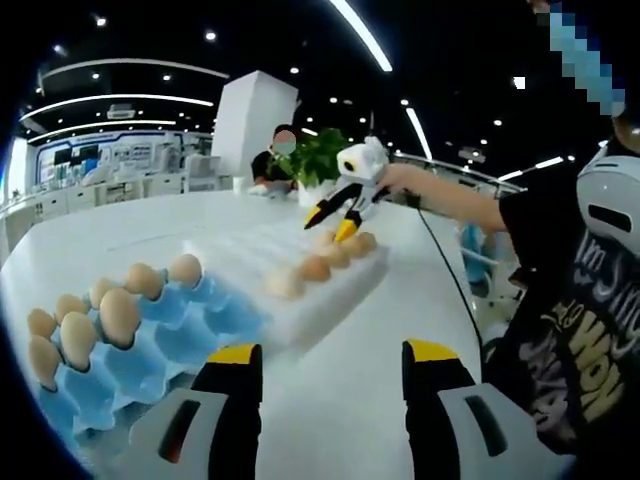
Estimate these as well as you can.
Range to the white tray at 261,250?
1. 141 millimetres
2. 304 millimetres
2.
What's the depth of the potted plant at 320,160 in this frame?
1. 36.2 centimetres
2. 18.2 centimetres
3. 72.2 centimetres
3.
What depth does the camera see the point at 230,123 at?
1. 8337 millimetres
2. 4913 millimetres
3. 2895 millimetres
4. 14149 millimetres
3.
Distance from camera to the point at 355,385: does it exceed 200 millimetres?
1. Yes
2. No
2.
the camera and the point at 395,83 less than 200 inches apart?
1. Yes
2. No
1.
